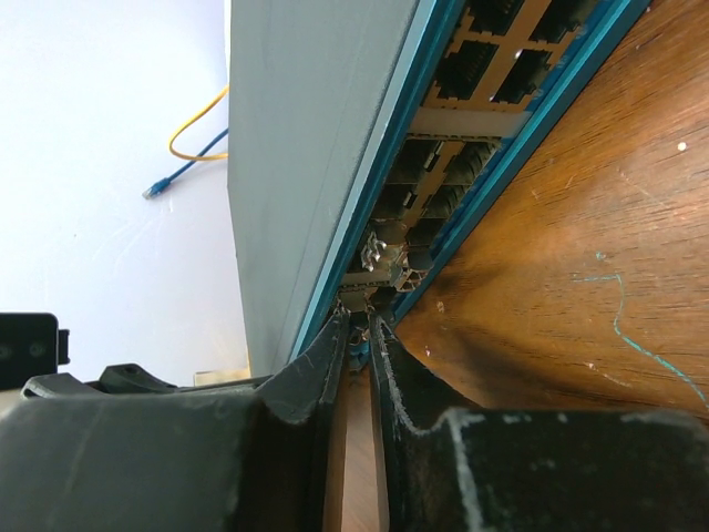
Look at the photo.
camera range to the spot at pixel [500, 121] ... 95 mm
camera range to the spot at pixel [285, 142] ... 171 mm
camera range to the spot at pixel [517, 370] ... 117 mm
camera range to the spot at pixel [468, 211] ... 123 mm
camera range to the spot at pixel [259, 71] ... 219 mm
